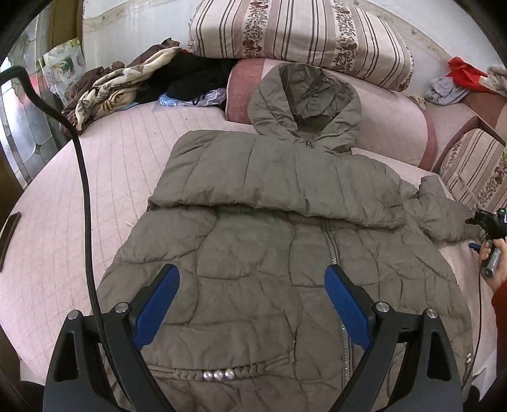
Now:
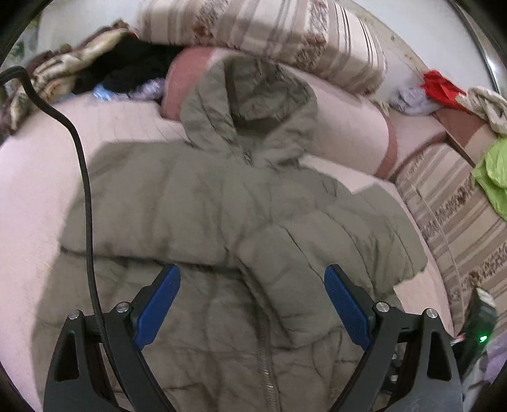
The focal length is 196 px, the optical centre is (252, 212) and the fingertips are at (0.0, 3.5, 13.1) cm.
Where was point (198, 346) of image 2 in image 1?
[282, 279]
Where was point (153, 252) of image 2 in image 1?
[246, 198]
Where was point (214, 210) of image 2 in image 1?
[292, 173]
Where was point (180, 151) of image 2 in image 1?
[256, 136]
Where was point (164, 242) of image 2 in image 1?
[256, 190]
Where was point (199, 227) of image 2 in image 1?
[283, 182]
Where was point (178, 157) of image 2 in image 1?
[256, 140]
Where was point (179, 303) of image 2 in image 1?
[266, 241]
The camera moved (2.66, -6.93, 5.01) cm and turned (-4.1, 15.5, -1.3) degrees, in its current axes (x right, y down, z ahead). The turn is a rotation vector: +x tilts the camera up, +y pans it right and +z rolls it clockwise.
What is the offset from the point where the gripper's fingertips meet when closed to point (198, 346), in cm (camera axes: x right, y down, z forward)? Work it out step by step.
Match in image 1: (282, 279)
Lens distortion: too large to triangulate
Depth by eye ≈ 14.2 cm
Right of the camera ≈ -4.9 cm
Down from the camera ≈ 12.2 cm
From the fingertips = (right, down, depth) - fingertips = (-4.9, 12.2, 14.2) - (0.0, 3.5, 13.1) = (-4.9, 8.7, 1.1) cm
Between the fingers? no
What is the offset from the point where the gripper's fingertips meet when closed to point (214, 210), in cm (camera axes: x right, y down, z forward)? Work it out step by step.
Match in image 1: (292, 173)
Lens distortion: small
Corrected for the turn = (292, 173) rotated by (4.1, -15.5, 1.3) degrees = (240, 159)
Parallax in y = 159 - 210 = -51 px
Pixels from centre = 159 - 212 = -53 px
Depth = (focal length × move down - pixels from centre × move ahead) / parallax = (196 × (-6.93) - (-53) × 5.01) / (-51) = (-1358.28 - (-265.53)) / (-51) = -1092.75 / (-51) = 21.4 cm
Right of the camera = (x - centre x) × depth / focal length = (214 - 252) × 21.4 / 196 = -4.1 cm
Down from the camera = (y - centre y) × depth / focal length = (210 - 212) × 21.4 / 196 = -0.2 cm
From the fingertips = (right, down, depth) - fingertips = (-4.1, -0.2, 21.4) - (0.0, 3.5, 13.1) = (-4.1, -3.7, 8.3) cm
Between the fingers? no
